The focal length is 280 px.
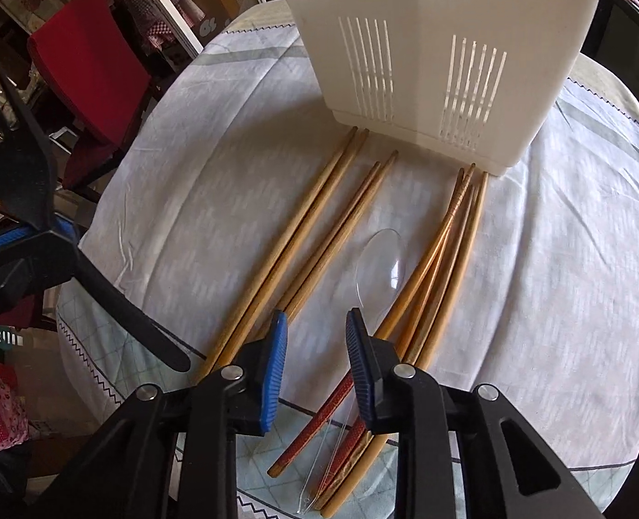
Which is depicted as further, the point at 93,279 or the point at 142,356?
the point at 142,356

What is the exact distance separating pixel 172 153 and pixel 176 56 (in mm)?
1879

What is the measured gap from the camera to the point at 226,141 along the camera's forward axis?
213 mm

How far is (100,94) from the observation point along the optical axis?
0.59 metres

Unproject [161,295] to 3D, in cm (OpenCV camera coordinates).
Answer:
(-12.1, 2.8, 19.0)

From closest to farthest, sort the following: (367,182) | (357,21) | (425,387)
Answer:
(425,387) < (357,21) < (367,182)

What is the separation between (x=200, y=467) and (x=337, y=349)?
11.4 cm

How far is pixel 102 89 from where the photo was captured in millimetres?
593

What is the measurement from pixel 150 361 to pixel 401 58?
0.25m

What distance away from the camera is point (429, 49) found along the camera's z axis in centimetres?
9.1

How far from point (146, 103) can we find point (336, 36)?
118.0cm

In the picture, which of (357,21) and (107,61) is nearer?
(357,21)

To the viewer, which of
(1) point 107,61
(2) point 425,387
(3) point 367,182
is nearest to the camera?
(2) point 425,387

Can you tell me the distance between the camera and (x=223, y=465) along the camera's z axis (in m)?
0.05

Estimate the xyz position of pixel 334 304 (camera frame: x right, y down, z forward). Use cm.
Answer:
(0.8, 2.6, 15.9)

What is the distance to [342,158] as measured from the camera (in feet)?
0.59

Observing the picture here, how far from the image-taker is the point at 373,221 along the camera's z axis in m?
0.17

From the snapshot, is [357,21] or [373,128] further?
[373,128]

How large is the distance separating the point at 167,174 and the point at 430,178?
221mm

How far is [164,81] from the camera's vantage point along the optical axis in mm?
1485

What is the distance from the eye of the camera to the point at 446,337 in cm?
14.0

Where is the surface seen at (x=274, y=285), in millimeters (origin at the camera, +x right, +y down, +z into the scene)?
(-27, 16, 167)

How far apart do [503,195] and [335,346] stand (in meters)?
0.14
